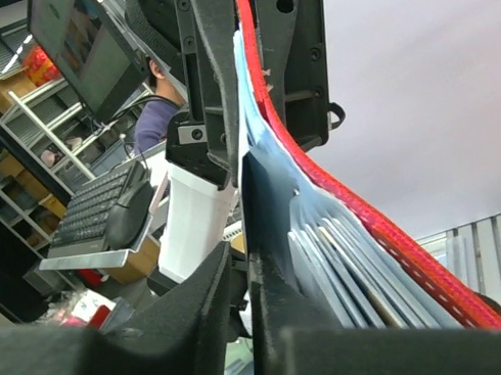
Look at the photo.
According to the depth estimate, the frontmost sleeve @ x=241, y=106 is 12.6 cm from the camera.
